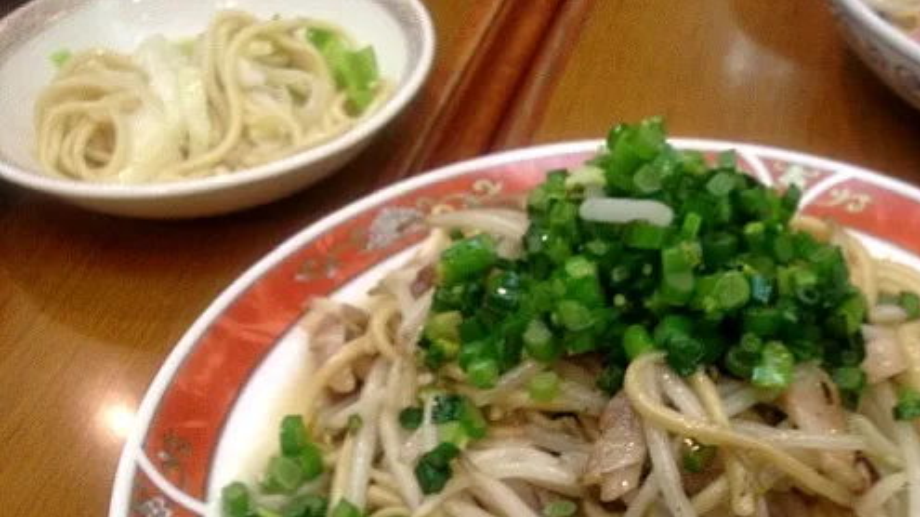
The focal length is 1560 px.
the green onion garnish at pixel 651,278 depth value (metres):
0.33
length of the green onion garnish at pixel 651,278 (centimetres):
10
